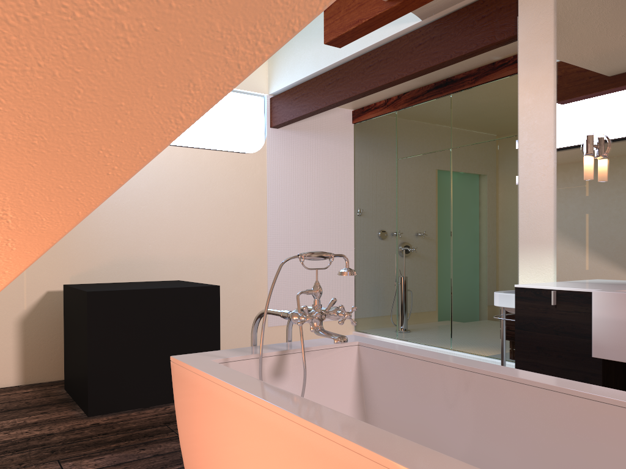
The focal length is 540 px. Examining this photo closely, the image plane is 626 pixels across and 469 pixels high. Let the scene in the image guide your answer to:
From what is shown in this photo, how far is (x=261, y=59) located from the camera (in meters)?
0.55

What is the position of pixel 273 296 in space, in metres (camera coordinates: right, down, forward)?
(-0.38, 0.39, 5.28)

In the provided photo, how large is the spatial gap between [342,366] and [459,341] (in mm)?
2834

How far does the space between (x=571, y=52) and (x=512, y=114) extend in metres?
1.52

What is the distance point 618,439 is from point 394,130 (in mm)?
4347

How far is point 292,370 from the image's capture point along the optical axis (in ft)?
6.47

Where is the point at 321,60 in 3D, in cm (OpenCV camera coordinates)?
(7, -164, 454)

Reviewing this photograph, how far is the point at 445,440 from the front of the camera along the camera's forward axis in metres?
1.77

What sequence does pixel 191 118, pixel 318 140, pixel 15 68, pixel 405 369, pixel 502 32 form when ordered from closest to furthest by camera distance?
pixel 15 68 → pixel 191 118 → pixel 405 369 → pixel 502 32 → pixel 318 140

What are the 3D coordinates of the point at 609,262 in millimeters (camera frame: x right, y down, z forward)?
(1393, 29, 2548)

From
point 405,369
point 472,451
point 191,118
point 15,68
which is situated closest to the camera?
point 15,68

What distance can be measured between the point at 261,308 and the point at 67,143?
469 cm

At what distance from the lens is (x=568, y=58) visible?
273 cm

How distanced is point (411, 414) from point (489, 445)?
331mm

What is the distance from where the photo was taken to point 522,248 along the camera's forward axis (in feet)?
9.66

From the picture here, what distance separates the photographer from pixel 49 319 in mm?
4177

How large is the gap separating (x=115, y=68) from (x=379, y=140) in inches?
203

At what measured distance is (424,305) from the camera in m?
4.99

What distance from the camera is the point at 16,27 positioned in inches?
17.4

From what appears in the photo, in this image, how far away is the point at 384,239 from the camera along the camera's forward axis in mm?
5435

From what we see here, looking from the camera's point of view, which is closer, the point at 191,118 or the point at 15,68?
the point at 15,68

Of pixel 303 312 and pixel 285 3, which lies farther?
pixel 303 312
